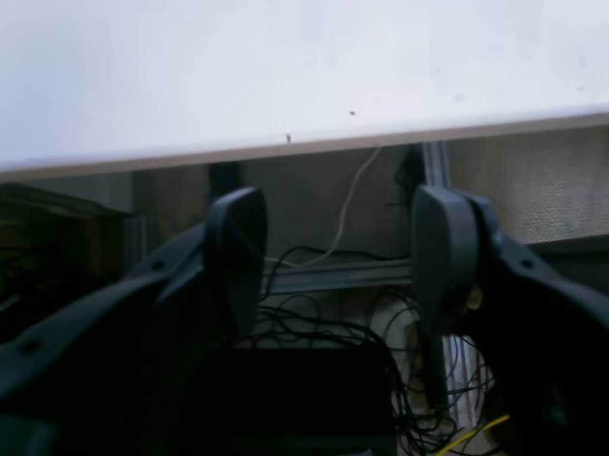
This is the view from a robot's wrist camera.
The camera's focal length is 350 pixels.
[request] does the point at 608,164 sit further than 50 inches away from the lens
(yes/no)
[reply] No.
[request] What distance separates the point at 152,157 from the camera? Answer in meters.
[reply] 0.207 meters.
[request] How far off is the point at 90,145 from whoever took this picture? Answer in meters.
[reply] 0.216 meters.
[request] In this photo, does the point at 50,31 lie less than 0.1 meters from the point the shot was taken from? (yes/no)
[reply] No.
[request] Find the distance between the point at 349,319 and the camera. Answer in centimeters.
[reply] 91.5 centimeters.
